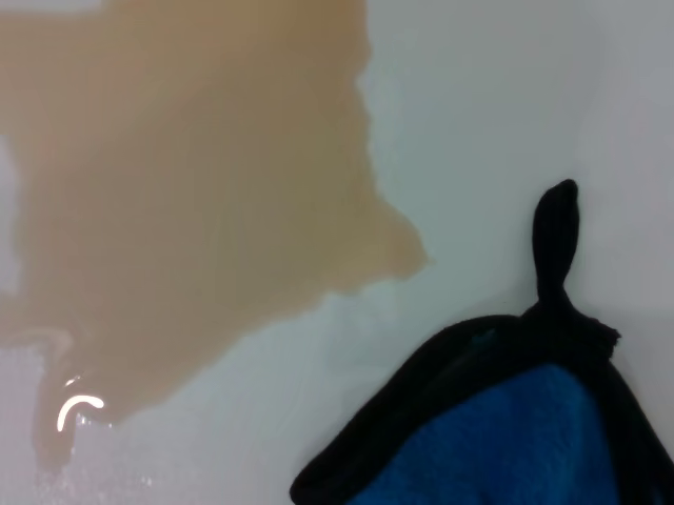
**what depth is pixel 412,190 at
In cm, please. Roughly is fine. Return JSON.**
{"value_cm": 19}

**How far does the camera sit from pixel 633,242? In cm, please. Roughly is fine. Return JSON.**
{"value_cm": 19}

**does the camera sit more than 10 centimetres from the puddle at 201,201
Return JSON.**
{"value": true}

